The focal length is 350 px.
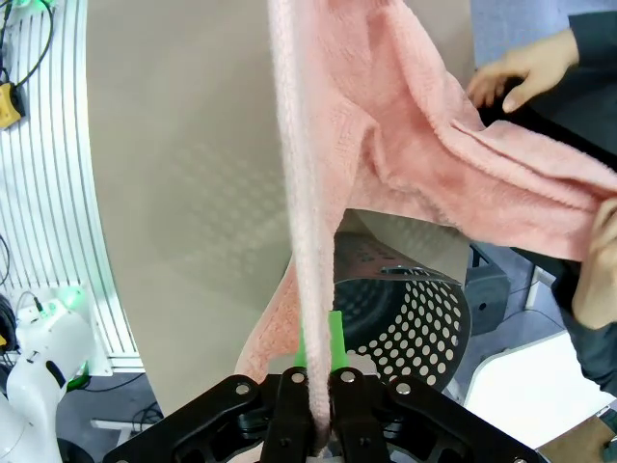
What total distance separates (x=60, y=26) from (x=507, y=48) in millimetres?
1756

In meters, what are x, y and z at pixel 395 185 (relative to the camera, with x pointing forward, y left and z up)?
(0.471, -0.119, 0.072)

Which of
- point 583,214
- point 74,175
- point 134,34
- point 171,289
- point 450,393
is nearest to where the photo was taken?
point 583,214

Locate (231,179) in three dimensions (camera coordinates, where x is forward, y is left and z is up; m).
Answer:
(0.478, 0.110, 0.081)

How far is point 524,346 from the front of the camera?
736 mm

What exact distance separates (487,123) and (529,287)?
171.5 cm

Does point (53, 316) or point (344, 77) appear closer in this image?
point (344, 77)

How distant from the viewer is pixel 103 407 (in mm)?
1673

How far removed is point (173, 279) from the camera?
50.9 cm

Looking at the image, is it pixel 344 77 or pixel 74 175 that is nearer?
pixel 344 77

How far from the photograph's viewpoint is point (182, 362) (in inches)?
21.96

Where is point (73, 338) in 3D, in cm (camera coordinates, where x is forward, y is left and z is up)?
(59.3, 49.5, -21.0)

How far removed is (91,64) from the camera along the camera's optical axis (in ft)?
1.275

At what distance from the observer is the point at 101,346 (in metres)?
0.677

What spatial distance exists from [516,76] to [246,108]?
380 millimetres

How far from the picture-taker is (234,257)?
1.686 feet

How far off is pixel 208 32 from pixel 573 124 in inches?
19.45

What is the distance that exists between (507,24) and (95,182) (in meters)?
1.809

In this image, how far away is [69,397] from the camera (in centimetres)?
161.5

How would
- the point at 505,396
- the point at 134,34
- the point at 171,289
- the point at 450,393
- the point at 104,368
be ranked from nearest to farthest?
the point at 134,34
the point at 171,289
the point at 104,368
the point at 505,396
the point at 450,393

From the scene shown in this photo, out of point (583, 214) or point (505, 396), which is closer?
point (583, 214)

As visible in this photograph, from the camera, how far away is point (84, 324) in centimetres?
63.5

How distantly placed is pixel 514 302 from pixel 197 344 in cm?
185.6
